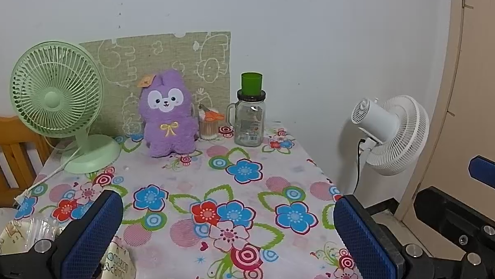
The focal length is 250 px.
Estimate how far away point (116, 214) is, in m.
0.104
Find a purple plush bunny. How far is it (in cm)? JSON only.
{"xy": [167, 114], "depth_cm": 61.5}
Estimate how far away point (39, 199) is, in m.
0.443
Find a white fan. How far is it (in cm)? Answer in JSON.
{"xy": [389, 133], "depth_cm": 71.5}
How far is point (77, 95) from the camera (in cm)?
44.7
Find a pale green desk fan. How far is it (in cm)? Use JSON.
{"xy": [59, 99], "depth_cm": 42.4}
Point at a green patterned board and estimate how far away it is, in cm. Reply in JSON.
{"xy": [158, 62], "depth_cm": 67.3}
